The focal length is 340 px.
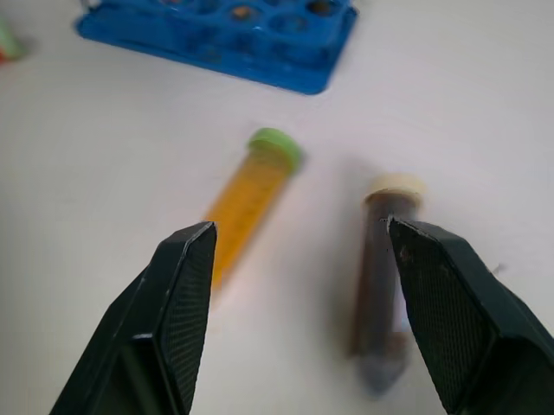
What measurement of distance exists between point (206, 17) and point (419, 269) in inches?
9.85

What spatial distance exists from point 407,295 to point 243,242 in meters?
0.108

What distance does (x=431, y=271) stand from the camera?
77 mm

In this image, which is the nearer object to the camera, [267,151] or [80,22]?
[267,151]

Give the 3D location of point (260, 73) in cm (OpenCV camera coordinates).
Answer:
(-1.0, -10.5, 27.0)

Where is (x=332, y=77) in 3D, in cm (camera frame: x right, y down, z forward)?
(4.9, -10.6, 27.9)

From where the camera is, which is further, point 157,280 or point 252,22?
point 252,22

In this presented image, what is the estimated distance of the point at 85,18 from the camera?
31.4cm

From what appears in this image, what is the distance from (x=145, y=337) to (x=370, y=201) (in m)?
0.156

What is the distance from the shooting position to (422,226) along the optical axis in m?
0.089

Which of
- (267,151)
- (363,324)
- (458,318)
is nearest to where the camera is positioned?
(458,318)

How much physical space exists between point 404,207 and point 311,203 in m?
0.056

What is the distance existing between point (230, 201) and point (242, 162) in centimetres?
4.3

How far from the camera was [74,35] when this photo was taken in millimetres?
313

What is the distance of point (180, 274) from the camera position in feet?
0.227

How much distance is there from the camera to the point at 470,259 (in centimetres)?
7.0

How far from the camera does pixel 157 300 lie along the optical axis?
0.206 feet

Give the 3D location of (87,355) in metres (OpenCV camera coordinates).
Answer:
(-0.031, 0.025, 0.057)

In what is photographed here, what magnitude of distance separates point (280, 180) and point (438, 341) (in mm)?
144

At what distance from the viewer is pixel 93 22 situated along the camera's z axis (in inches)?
12.18

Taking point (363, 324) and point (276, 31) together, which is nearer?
point (363, 324)

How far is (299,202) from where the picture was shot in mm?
215

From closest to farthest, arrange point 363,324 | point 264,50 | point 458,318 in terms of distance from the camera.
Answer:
point 458,318
point 363,324
point 264,50
